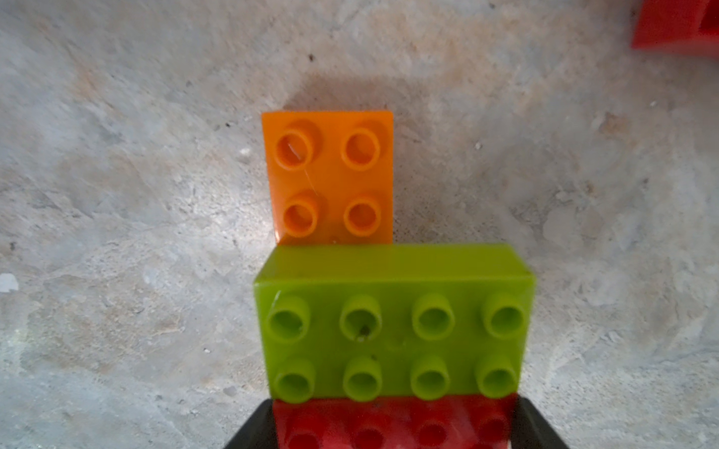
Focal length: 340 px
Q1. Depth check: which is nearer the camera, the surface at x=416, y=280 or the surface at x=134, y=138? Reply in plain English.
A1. The surface at x=416, y=280 is nearer the lens.

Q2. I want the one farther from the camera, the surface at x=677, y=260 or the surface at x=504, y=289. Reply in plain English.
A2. Probably the surface at x=677, y=260.

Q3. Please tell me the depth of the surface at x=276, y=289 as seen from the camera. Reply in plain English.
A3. Estimated at 3.0 inches.

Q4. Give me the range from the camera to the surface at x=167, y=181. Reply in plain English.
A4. 4.4 inches or so.

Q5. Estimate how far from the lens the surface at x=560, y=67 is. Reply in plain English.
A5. The camera is 3.6 inches from the surface at x=560, y=67.

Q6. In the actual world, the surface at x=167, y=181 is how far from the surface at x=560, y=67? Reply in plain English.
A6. About 4.8 inches apart.

